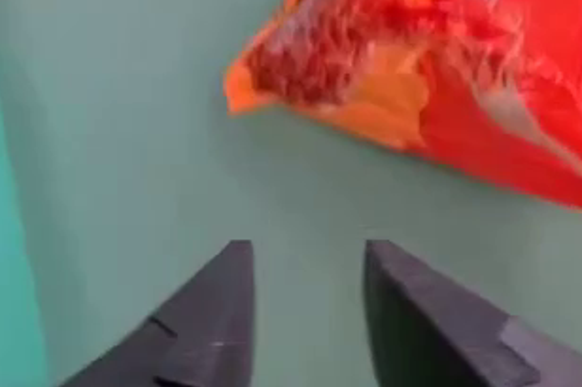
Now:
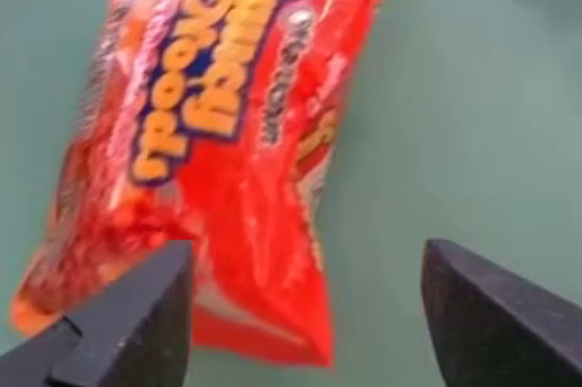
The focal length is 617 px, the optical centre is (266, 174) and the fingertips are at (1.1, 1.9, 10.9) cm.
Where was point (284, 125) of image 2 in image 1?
out of view
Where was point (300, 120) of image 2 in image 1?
out of view
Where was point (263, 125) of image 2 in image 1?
out of view
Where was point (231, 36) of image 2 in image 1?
out of view
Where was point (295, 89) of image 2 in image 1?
out of view
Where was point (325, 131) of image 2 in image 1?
out of view
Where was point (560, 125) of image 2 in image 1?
out of view
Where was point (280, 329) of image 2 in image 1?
[572, 153]
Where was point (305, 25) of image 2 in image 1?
out of view
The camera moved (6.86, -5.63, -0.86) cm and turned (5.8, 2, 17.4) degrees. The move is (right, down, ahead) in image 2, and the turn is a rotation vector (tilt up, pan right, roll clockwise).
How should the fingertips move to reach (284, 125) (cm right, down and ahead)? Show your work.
In image 1: out of view, so can't triangulate
Depth ~ 18.2 cm
Right of the camera = (x - centre x) * depth / focal length = (284 - 266) * 18.2 / 617 = 0.5 cm
Down from the camera = (y - centre y) * depth / focal length = (125 - 174) * 18.2 / 617 = -1.4 cm
From the fingertips = (right, down, depth) - fingertips = (0.5, -1.4, 18.2) - (1.1, 1.9, 10.9) = (-0.6, -3.3, 7.3) cm
Is that point where the fingertips would close? no
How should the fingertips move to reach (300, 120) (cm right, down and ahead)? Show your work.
In image 1: out of view, so can't triangulate
Depth ~ 18.5 cm
Right of the camera = (x - centre x) * depth / focal length = (300 - 266) * 18.5 / 617 = 1.0 cm
Down from the camera = (y - centre y) * depth / focal length = (120 - 174) * 18.5 / 617 = -1.6 cm
From the fingertips = (right, down, depth) - fingertips = (1.0, -1.6, 18.5) - (1.1, 1.9, 10.9) = (-0.1, -3.5, 7.6) cm
Is that point where the fingertips would close? no
